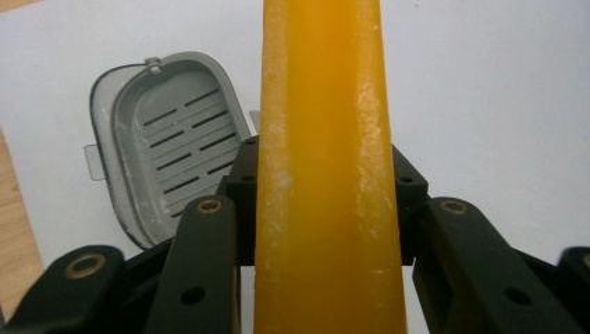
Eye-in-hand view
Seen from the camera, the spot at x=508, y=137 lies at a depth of 0.258 metres.
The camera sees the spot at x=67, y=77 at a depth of 0.229 metres.
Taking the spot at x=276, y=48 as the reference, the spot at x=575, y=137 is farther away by 0.182 metres.
